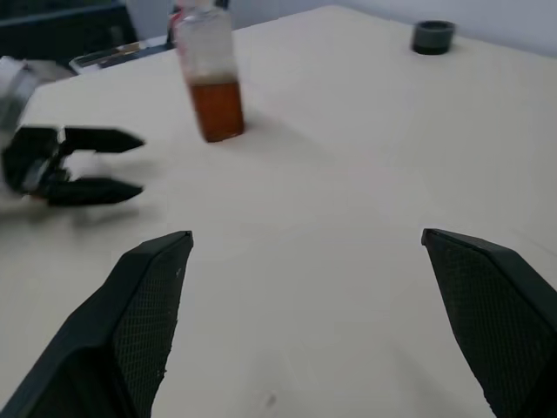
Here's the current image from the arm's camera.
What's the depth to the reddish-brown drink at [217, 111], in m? roughly 0.397 m
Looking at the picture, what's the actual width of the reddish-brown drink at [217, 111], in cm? roughly 5.3 cm
